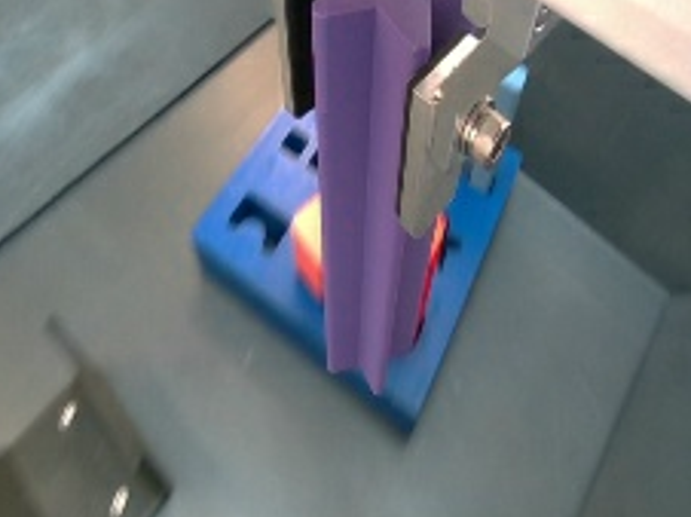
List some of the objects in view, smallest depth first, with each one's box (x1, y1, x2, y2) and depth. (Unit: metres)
- red block: [290, 196, 449, 337], 0.371 m
- blue shape sorter board: [193, 113, 520, 431], 0.424 m

